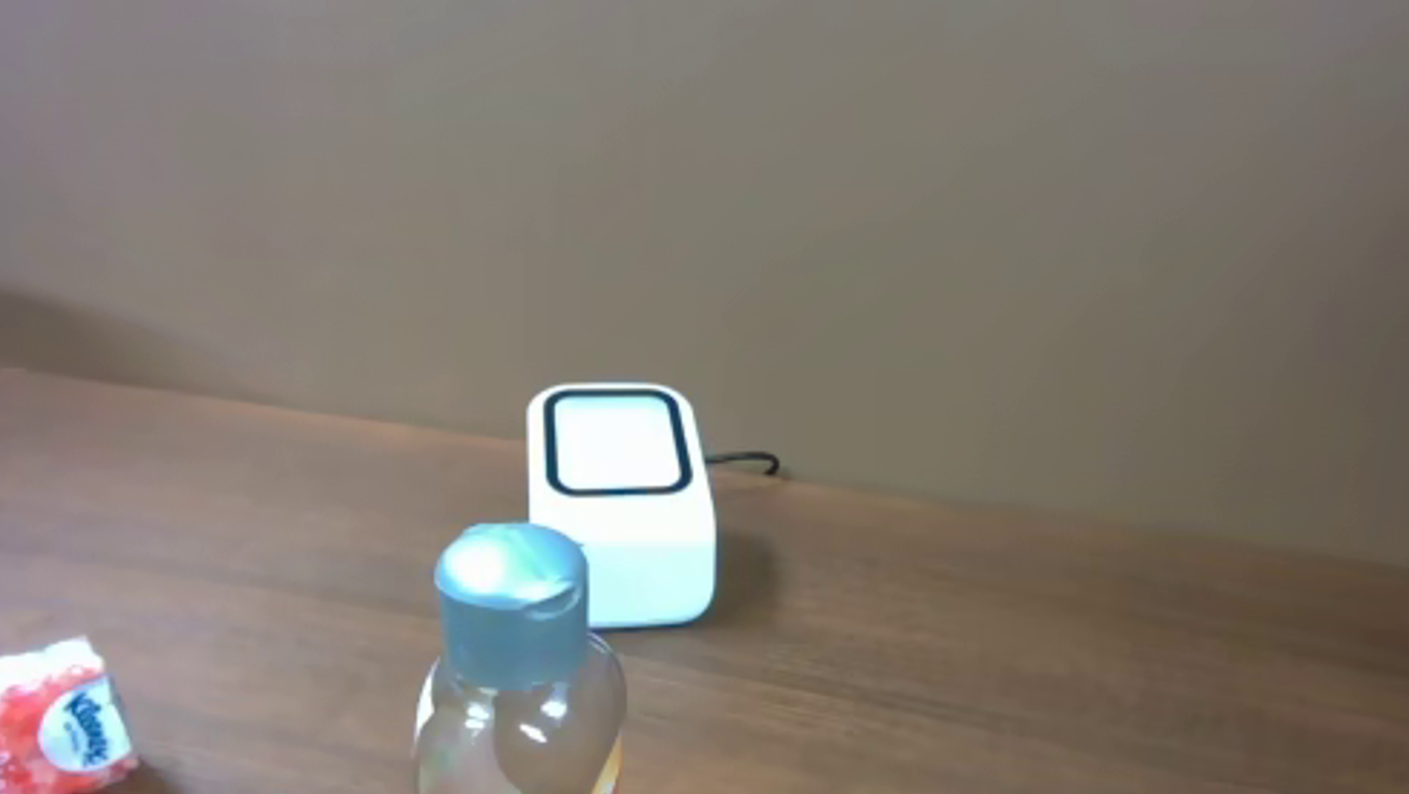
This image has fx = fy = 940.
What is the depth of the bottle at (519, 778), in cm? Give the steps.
Real size ≈ 4.3 cm
Edges: (415, 780), (616, 778)
Size in pixels = √((616 − 415)² + (780 − 778)²) = 201 px
Distance from the camera = focal length × real size / size in pixels = 940 × 4.3 / 201 = 20.1 cm
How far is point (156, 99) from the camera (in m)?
0.63
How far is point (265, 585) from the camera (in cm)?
47.8
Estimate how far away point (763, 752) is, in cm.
38.7
